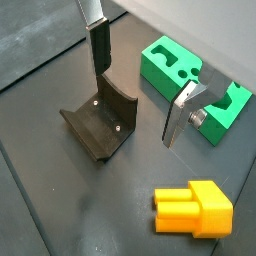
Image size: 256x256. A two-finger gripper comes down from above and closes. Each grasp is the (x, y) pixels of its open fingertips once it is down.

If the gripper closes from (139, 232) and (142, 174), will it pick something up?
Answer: No

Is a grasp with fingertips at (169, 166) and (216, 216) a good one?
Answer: No

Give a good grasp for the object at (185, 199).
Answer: [[183, 184], [233, 246]]

